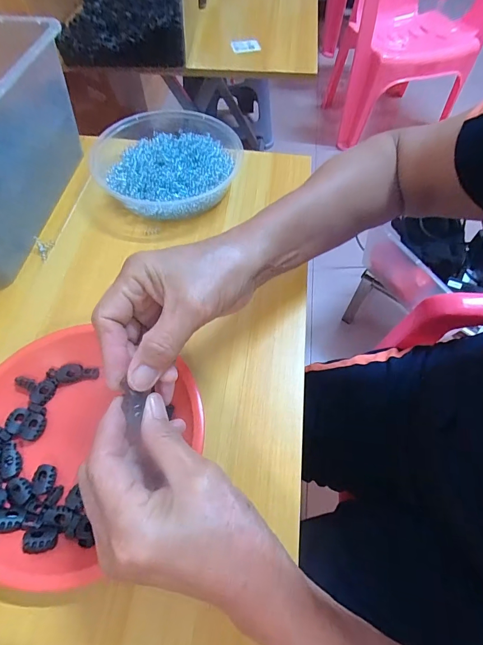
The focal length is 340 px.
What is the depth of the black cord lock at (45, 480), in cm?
27.0
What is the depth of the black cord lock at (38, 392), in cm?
30.3
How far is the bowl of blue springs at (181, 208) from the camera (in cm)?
44.7
